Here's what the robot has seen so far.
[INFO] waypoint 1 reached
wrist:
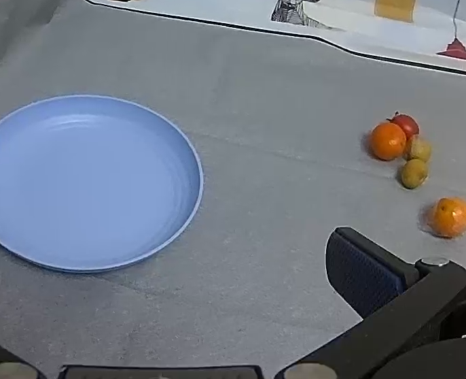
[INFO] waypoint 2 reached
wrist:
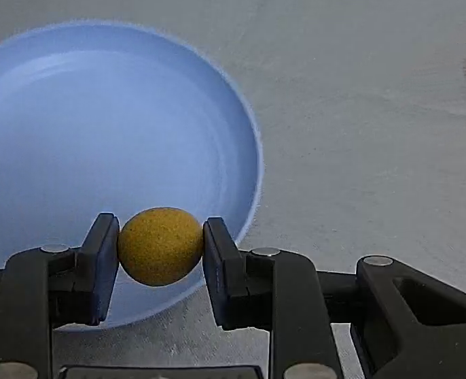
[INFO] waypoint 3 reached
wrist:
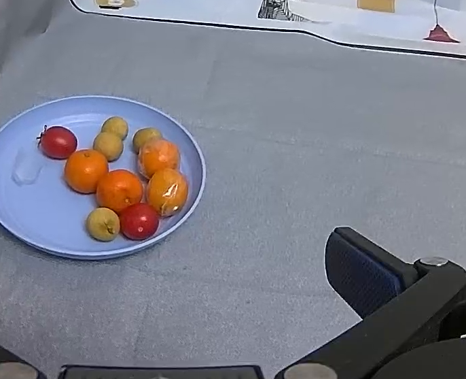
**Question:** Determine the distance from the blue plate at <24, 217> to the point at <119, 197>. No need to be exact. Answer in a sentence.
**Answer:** The blue plate at <24, 217> and the point at <119, 197> are 8 cm apart.

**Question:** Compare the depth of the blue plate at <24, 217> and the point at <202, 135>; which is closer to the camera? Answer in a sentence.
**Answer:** Between the point at <202, 135> and the blue plate at <24, 217>, the nearer to the camera turns out to be the blue plate at <24, 217>.

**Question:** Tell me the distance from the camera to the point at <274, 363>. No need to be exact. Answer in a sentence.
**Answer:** The picture puts the point at <274, 363> at a depth of 35 cm.

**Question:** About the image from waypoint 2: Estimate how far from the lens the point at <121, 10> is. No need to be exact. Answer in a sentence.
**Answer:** The distance from the camera to the point at <121, 10> is 35 cm.

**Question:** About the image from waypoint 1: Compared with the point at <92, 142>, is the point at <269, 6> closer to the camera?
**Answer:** no

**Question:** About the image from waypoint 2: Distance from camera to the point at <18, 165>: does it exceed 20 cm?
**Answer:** yes

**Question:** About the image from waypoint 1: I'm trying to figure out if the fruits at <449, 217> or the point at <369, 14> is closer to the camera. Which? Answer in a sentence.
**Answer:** Of the fruits at <449, 217> and the point at <369, 14>, the one in front from the camera's view is the fruits at <449, 217>.

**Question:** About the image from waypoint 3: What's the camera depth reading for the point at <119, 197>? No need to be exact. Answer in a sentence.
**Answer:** The distance from the camera to the point at <119, 197> is 40 cm.

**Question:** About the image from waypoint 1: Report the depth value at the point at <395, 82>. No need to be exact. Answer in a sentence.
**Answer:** The point at <395, 82> lies at roughly 60 cm from the camera.

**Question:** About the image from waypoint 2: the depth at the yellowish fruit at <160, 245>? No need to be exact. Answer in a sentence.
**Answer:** Looking through the camera, the yellowish fruit at <160, 245> is about 13 cm away.

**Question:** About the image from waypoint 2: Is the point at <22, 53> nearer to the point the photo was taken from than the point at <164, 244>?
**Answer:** no

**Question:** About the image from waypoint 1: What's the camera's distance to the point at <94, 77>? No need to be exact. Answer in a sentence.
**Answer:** The point at <94, 77> appears at a camera distance of 53 cm.

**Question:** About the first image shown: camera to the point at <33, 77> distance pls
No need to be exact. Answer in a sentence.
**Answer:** The z-distance from the camera to the point at <33, 77> is 50 cm.

